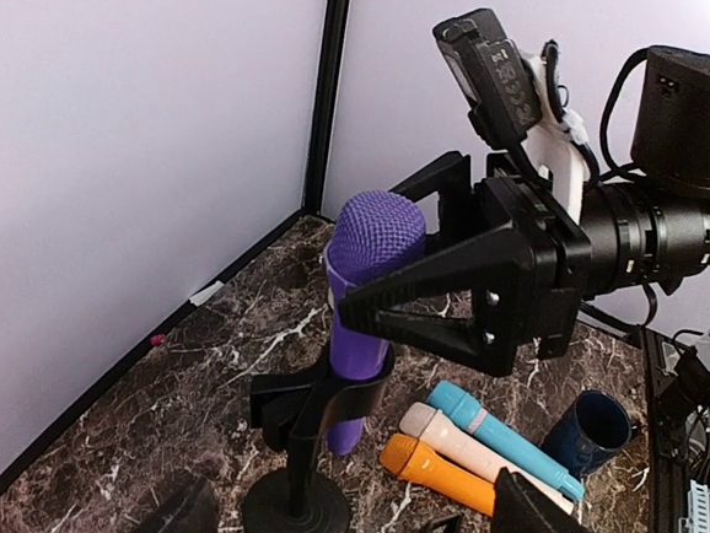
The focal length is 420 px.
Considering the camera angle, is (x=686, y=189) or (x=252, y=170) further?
(x=252, y=170)

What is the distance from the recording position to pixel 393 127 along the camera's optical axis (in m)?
0.748

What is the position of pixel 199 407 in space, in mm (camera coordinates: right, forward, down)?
(-184, 458, 166)

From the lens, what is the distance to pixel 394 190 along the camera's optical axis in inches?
8.32

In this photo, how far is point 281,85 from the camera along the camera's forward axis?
636mm

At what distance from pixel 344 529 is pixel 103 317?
37.1cm

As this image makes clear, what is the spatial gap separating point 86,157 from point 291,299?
36.4cm

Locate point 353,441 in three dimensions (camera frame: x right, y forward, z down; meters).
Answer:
(-0.001, 0.307, 0.135)

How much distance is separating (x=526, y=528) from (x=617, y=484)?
0.533 m

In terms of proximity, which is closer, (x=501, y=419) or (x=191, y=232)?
(x=501, y=419)

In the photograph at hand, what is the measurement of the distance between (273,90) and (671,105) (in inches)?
23.03

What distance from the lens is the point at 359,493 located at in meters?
0.406

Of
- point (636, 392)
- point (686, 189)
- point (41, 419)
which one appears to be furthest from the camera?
point (636, 392)

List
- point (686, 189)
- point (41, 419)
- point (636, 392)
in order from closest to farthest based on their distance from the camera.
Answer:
point (686, 189), point (41, 419), point (636, 392)

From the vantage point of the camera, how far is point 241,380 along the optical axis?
1.640 feet

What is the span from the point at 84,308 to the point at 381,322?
0.401m

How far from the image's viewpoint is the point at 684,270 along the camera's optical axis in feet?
0.582

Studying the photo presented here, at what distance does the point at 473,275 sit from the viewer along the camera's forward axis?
15.7 centimetres

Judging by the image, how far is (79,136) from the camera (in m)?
0.337

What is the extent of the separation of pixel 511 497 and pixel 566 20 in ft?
2.257

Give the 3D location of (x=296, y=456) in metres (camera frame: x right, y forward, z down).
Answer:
(-0.033, 0.220, 0.107)

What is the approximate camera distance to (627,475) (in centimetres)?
44.3

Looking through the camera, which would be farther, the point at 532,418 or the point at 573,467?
the point at 532,418
